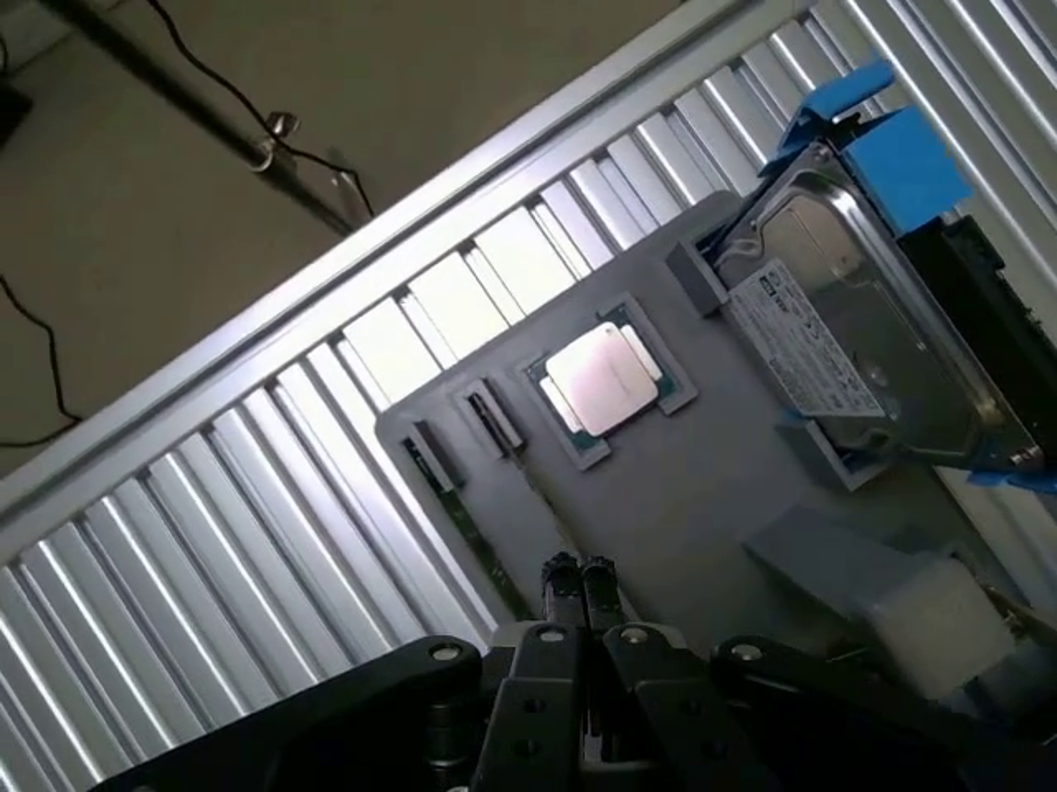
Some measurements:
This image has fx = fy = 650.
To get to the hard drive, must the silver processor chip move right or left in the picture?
right
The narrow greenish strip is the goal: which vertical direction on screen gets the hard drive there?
down
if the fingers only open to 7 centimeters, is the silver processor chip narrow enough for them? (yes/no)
Yes.
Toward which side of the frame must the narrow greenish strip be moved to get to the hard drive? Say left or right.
right
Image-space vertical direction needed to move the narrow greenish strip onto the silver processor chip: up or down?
up
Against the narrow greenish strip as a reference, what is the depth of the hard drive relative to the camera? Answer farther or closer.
closer
